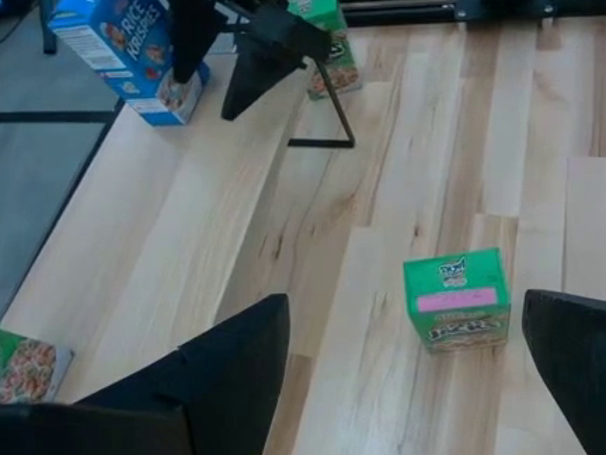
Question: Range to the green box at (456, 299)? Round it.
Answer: 12 inches, roughly.

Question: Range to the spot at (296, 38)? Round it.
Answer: 13 inches, roughly.

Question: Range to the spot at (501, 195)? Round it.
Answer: 18 inches, roughly.

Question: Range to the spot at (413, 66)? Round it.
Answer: 23 inches, roughly.

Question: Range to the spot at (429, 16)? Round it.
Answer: 24 inches, roughly.

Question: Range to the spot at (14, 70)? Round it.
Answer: 104 inches, roughly.

